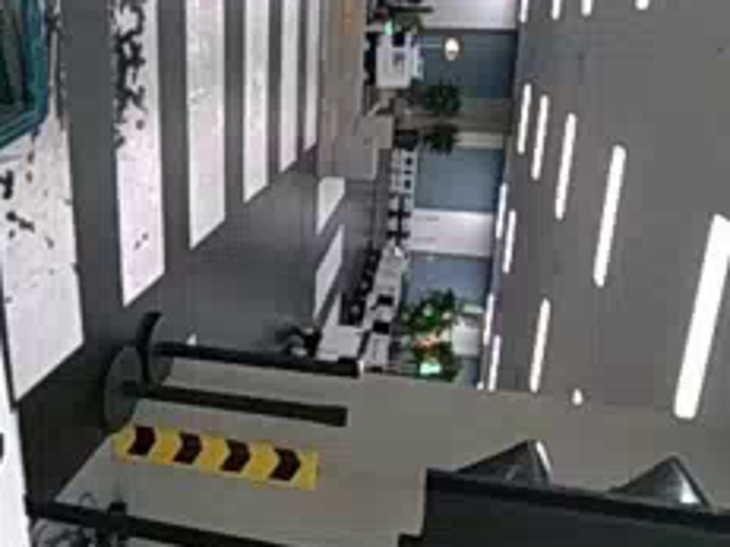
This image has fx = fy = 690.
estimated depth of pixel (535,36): 12.07 m.
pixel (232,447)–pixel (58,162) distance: 1.23 m.
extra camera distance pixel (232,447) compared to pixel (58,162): 0.58 m.
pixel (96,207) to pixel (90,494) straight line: 1.07 m.
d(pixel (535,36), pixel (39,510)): 11.93 m.
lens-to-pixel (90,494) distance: 2.44 m.
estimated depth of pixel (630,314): 5.59 m.
